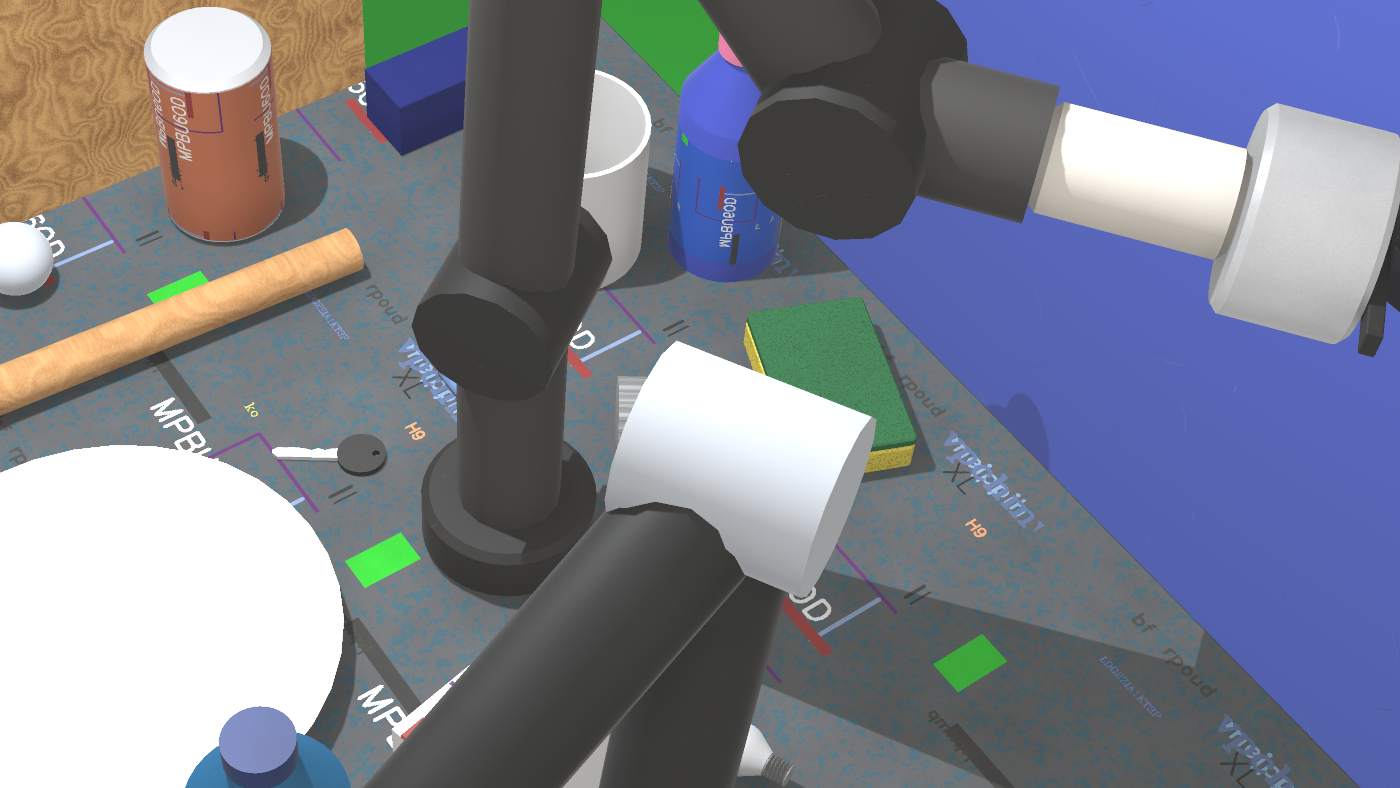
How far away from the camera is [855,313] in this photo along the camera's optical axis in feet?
4.029

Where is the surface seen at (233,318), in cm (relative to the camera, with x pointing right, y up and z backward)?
(-25.1, 4.1, -120.9)

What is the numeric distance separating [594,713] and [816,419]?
10.3 cm

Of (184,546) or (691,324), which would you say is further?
(691,324)

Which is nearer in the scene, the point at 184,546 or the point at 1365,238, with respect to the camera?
the point at 1365,238

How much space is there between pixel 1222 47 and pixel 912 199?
478 mm

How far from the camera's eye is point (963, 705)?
3.622 ft

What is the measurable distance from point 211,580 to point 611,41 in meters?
0.456

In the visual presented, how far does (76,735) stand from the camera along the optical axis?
1.050 metres

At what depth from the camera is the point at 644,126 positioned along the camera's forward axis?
122.1 cm

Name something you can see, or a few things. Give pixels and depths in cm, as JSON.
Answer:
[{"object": "sponge", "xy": [835, 367], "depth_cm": 120.3}, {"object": "can", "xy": [216, 123], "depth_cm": 118.2}]

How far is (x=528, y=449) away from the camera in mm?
1059

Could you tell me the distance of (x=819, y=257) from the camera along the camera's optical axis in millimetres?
1286

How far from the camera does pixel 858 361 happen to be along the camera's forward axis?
1.206m

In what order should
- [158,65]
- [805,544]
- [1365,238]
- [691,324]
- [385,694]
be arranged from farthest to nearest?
[691,324] > [158,65] > [385,694] > [1365,238] > [805,544]

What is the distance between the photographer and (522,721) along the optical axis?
624 mm

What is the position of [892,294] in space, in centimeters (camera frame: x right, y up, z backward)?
(13.8, 7.1, -160.5)

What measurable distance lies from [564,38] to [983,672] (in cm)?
42.4
